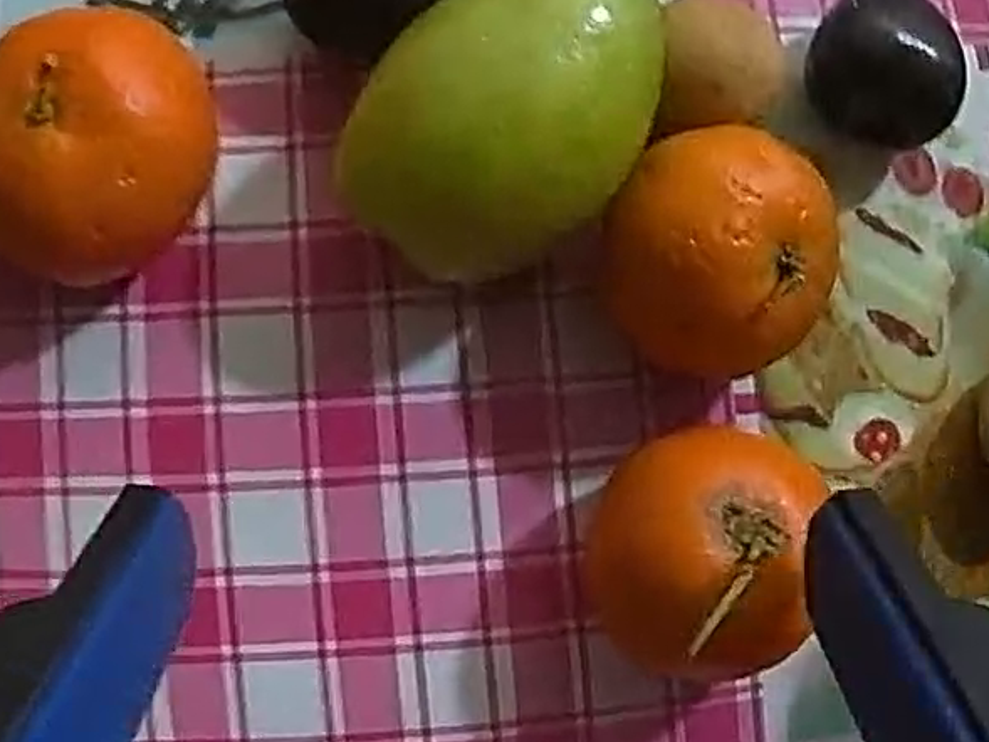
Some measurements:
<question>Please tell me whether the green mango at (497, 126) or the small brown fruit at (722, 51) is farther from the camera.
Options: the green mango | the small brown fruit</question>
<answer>the small brown fruit</answer>
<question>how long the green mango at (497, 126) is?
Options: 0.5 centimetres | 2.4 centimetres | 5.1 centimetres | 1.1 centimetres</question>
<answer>5.1 centimetres</answer>
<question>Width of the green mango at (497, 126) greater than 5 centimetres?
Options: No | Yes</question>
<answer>No</answer>
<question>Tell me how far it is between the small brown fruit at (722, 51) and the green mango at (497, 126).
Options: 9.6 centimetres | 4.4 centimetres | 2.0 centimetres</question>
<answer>4.4 centimetres</answer>
